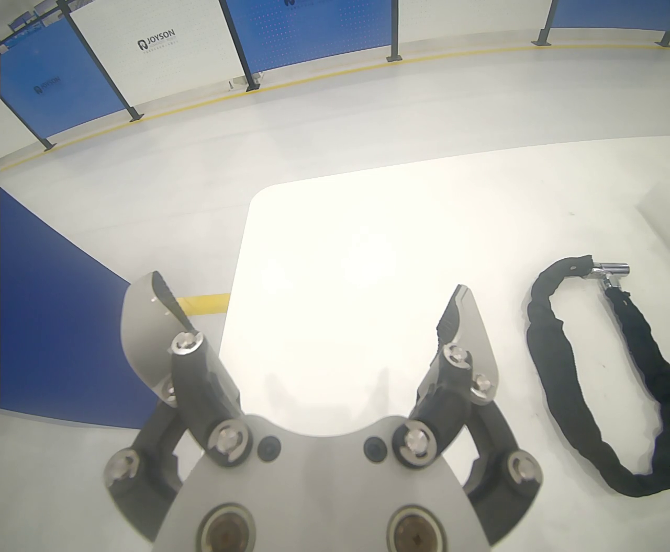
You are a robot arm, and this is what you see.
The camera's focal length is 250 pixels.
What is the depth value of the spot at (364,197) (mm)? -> Close to 461 mm.
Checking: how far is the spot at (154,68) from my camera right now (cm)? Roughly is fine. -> 235 cm.
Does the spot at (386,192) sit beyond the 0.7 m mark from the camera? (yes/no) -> no
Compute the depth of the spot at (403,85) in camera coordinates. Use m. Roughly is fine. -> The camera is 2.14 m from the spot at (403,85).
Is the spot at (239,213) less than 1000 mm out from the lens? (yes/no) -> no
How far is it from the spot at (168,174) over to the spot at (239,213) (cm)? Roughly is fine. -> Somewhere around 97 cm.
